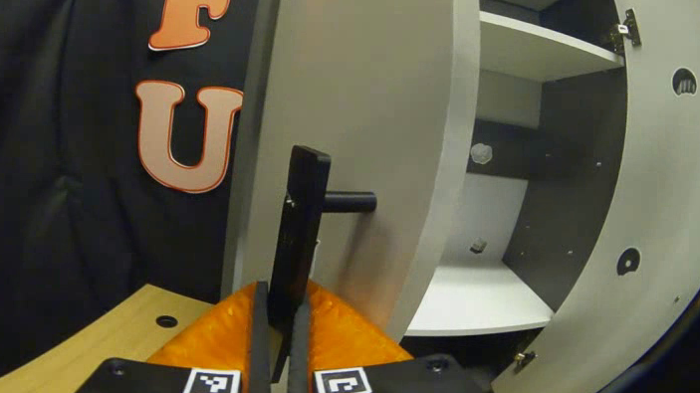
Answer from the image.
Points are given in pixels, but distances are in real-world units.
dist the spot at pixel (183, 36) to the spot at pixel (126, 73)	166 mm.
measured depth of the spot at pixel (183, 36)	490 mm.
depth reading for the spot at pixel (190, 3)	465 mm.
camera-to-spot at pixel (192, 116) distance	543 mm.
